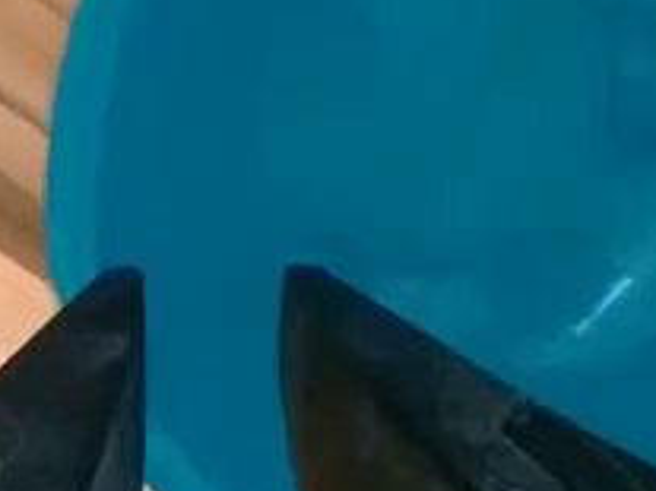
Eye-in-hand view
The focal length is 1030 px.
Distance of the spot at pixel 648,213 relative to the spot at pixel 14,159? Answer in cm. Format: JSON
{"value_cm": 14.2}
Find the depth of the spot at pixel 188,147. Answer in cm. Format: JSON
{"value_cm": 16.6}
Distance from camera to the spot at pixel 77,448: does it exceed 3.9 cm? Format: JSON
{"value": true}
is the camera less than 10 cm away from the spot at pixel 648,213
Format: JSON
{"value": false}
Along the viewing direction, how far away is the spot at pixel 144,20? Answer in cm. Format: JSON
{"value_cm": 13.8}
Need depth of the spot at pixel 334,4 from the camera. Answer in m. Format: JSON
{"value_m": 0.183}
